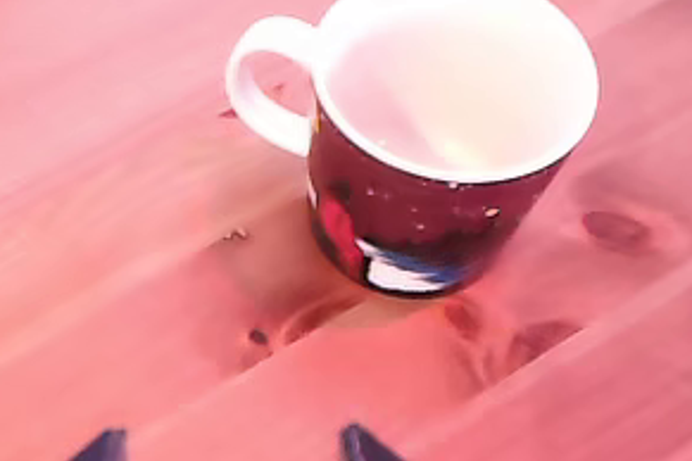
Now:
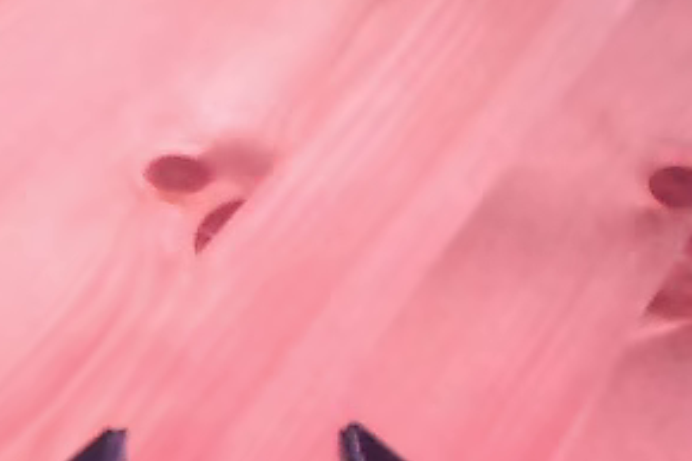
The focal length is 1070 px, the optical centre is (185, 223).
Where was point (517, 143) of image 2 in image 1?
out of view
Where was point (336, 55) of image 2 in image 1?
out of view
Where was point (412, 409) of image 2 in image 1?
[612, 69]
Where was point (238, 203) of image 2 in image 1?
out of view
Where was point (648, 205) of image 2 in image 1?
out of view
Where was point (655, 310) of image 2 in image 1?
out of view
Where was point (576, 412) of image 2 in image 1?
out of view
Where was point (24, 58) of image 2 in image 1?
out of view
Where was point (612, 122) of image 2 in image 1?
out of view
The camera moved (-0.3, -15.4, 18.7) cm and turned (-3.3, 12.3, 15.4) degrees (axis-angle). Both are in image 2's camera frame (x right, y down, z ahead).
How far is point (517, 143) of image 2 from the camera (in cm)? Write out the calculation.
In image 1: out of view, so can't triangulate
Depth by eye ≈ 28.0 cm
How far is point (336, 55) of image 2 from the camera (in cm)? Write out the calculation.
In image 1: out of view, so can't triangulate
Depth by eye ≈ 29.2 cm
